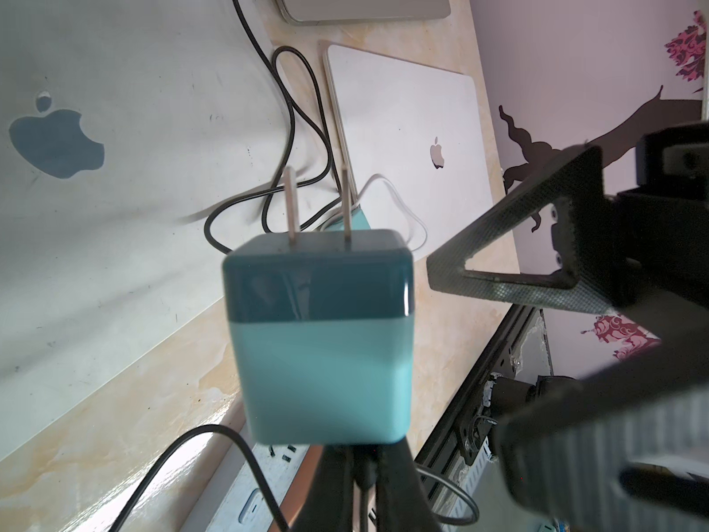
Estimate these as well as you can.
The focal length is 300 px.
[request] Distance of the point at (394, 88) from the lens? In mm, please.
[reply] 327 mm, roughly.
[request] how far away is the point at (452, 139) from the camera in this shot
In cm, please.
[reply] 41 cm from the camera.
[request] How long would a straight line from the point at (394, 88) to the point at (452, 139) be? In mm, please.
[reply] I get 128 mm.
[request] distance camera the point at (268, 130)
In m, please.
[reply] Looks like 0.22 m.
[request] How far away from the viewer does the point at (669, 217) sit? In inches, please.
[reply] 4 in, roughly.
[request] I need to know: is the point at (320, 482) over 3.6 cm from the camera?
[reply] yes
